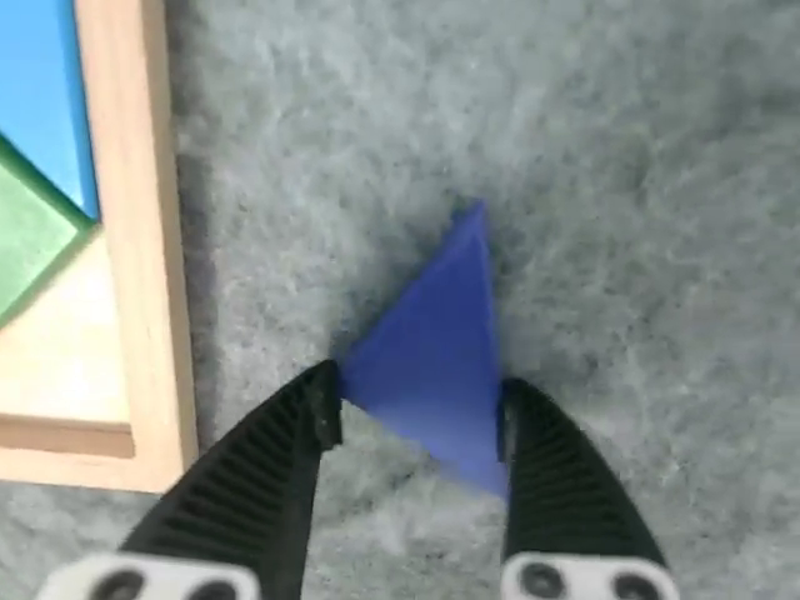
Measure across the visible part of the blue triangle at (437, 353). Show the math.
Real size ≈ 3.1 cm
Opposite edges: (342, 363), (495, 348)
Apparent size = sqrt((495 - 342)^2 + (363 - 348)^2) = 154 px
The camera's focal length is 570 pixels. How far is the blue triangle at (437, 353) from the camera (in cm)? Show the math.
Depth = focal length * real size / apparent size = 570 * 3.1 / 154 = 11.5 cm
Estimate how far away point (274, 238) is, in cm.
10.7
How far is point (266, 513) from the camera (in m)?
0.087
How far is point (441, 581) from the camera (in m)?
0.149
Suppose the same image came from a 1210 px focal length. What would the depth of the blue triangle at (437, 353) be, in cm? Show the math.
Depth = focal length * real size / apparent size = 1210 * 3.1 / 154 = 24.4 cm
